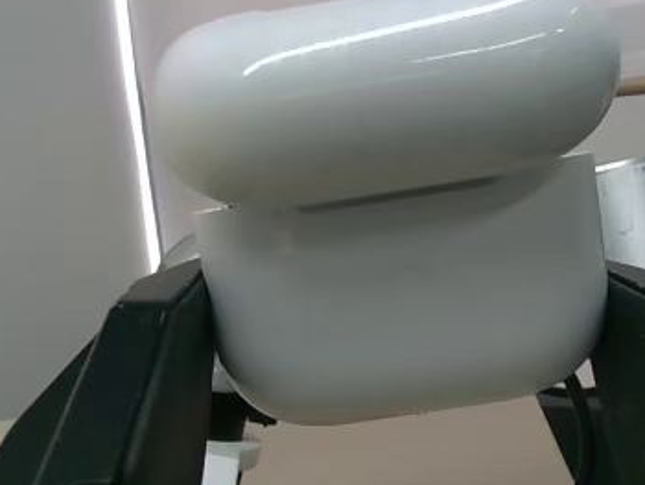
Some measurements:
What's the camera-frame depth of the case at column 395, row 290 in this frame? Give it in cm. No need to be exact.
Approximately 9 cm
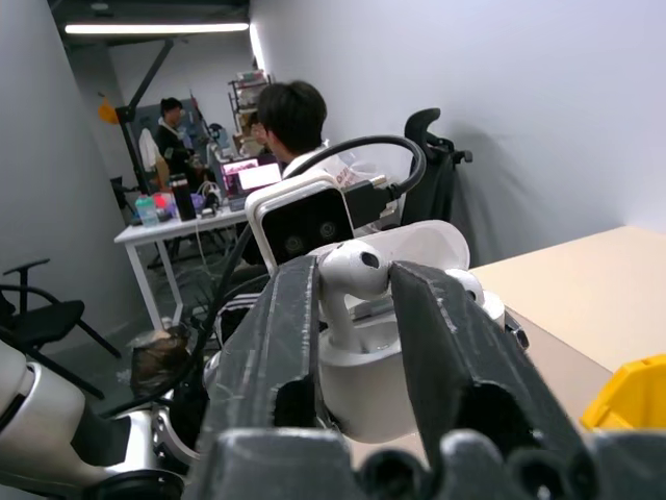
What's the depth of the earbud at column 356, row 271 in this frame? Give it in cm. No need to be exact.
Approximately 10 cm
